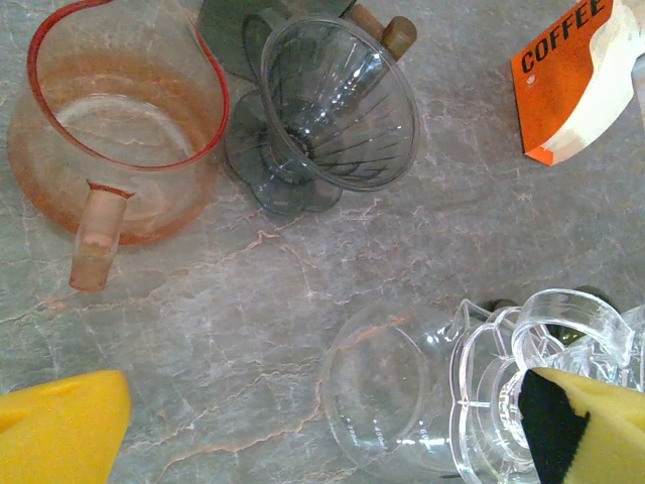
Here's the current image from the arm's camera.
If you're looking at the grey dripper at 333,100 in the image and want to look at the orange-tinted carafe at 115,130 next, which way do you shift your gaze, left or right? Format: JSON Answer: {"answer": "left"}
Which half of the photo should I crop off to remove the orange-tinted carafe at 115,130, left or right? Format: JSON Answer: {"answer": "left"}
